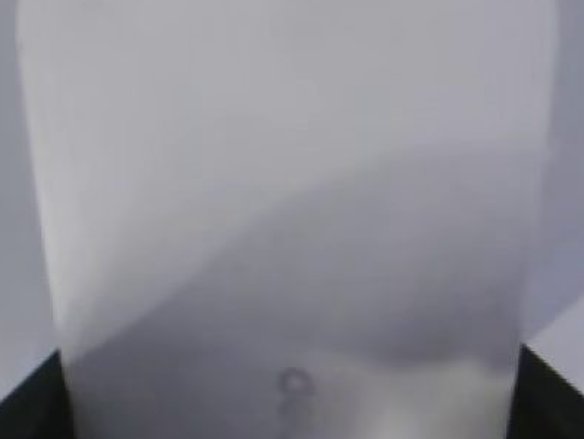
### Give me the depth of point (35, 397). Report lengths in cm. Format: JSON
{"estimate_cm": 9.3}

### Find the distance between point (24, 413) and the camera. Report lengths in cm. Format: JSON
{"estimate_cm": 8.9}

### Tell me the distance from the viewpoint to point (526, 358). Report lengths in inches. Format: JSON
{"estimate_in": 4.0}

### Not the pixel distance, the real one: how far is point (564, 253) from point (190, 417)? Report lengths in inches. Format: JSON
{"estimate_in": 2.9}

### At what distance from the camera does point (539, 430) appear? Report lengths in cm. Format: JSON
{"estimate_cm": 9.1}

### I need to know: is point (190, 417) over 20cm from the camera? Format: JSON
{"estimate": false}

